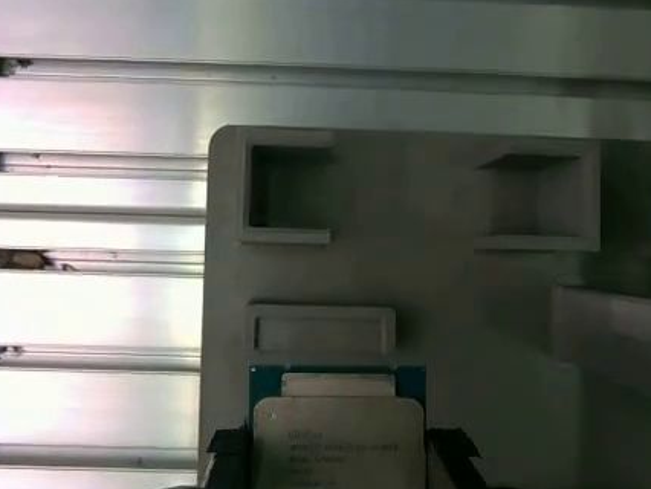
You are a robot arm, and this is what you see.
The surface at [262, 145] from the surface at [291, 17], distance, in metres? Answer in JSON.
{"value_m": 0.07}

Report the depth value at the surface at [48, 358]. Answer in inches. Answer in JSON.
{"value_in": 10}

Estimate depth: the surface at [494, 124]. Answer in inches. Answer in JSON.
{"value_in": 10}

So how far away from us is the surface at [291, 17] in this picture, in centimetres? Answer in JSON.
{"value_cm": 25}

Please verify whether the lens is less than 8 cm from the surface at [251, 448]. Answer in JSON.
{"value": false}

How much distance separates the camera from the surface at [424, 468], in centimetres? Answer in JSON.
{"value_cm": 15}

